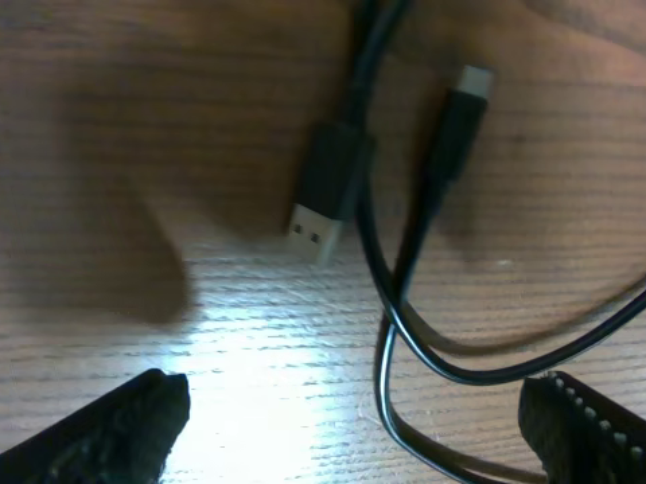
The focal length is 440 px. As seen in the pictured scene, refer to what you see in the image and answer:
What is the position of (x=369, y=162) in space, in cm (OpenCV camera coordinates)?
(1.1, -1.9, 10.1)

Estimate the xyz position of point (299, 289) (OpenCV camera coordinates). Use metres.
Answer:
(-0.006, 0.013, 0.117)

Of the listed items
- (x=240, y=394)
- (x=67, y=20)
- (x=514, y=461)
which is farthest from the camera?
(x=514, y=461)

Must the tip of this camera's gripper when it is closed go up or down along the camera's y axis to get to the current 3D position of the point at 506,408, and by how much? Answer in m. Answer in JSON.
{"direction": "down", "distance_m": 0.022}

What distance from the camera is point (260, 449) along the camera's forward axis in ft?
0.42

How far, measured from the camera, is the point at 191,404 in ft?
0.40

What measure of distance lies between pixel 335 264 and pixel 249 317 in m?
0.03

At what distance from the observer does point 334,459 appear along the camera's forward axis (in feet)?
0.44

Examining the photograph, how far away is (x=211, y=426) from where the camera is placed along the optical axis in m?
0.12

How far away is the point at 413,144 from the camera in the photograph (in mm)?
112

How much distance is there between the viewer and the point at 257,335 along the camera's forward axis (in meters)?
0.12

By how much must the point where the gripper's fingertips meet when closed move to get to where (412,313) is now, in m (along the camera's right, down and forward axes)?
(0.019, -0.013, 0.030)

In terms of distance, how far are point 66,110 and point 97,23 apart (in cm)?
1.9

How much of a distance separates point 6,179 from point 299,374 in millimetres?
84

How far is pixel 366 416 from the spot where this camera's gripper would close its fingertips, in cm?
4.2

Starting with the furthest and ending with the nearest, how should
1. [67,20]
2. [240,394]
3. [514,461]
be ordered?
1. [514,461]
2. [240,394]
3. [67,20]

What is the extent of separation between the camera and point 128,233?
4.18 inches

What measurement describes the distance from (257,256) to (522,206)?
76 mm

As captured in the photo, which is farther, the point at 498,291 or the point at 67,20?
the point at 498,291

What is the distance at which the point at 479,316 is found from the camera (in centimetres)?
12.9

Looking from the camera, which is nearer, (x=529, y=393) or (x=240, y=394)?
(x=529, y=393)

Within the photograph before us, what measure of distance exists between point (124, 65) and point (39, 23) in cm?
1.7

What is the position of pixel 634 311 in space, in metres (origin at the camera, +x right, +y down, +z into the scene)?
(0.103, 0.023, 0.136)

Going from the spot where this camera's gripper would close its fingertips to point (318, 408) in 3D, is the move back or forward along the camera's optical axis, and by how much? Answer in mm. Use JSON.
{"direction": "forward", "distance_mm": 33}

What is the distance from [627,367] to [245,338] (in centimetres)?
13.2

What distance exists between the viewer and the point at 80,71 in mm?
96
